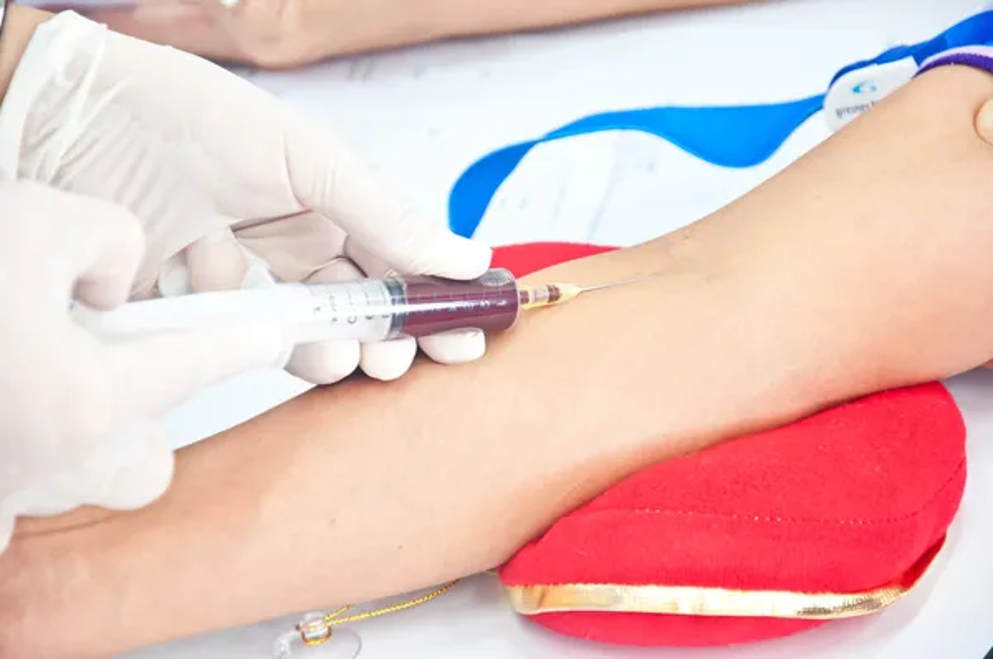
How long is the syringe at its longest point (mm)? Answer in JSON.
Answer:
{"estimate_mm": 152}
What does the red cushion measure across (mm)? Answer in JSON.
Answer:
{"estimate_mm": 132}
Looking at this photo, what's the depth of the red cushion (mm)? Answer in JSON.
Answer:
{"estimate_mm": 437}
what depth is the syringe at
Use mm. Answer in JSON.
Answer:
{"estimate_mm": 439}
